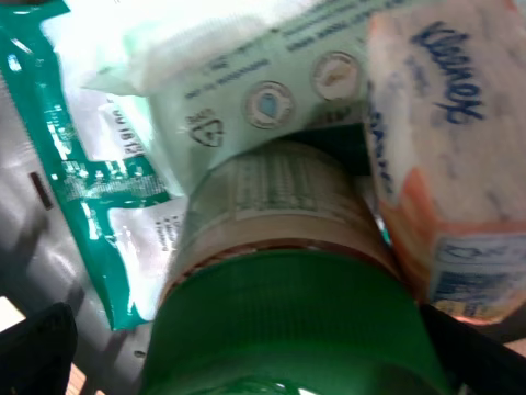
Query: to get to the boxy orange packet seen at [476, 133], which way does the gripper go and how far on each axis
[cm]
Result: right: 3.7cm, up: 5.7cm, back: 1.8cm
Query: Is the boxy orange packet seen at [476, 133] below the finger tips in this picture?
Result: no
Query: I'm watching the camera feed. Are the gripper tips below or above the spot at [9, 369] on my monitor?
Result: above
